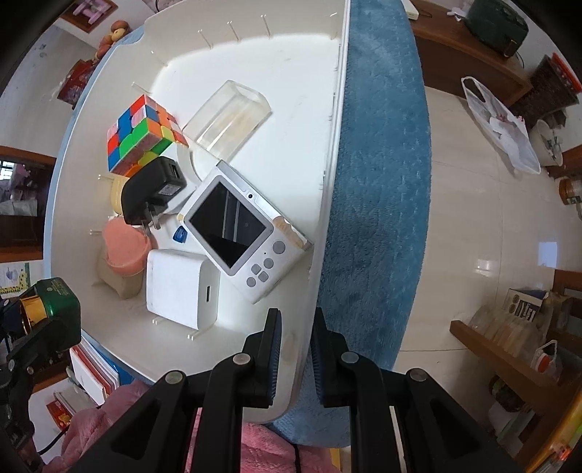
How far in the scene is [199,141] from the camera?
0.17 m

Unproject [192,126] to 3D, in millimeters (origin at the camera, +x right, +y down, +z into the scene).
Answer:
(-96, -123, 169)

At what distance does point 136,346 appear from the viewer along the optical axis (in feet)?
0.39

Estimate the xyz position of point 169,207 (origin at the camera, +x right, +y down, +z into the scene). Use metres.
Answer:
(-0.099, -0.039, 0.155)

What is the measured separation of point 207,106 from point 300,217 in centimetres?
14.5

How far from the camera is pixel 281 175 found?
0.520 feet

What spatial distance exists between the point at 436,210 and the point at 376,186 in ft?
2.53

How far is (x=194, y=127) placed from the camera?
6.65 inches

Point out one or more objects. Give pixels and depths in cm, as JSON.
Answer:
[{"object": "tiled floor", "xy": [473, 204], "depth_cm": 69.7}]

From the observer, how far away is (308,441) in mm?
166

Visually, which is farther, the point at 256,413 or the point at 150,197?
the point at 150,197

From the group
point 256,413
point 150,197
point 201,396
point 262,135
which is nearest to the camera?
point 201,396

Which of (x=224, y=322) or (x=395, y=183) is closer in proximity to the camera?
(x=395, y=183)

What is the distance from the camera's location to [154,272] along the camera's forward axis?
14.9cm

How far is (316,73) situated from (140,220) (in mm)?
194

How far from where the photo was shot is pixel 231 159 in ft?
0.54

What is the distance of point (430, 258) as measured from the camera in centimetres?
74.2

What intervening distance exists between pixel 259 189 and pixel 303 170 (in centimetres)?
3.5
